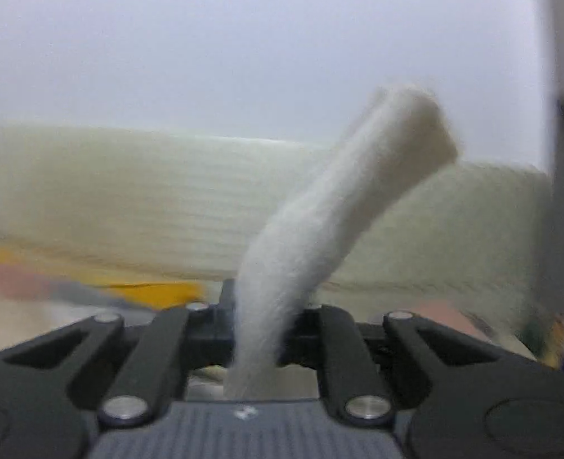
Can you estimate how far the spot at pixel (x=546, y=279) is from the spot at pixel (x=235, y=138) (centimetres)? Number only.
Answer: 110.6
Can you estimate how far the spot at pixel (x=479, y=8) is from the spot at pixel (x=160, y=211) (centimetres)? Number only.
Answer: 125.2
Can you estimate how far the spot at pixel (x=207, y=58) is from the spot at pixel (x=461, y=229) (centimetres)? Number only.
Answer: 91.1
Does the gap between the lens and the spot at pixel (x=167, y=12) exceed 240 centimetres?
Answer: No.
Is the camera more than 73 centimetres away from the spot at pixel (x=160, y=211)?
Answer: Yes.
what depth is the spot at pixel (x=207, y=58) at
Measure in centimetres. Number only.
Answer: 117.4
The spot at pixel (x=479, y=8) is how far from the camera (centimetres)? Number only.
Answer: 118.0
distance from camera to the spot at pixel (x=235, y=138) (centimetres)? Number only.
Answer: 111.1
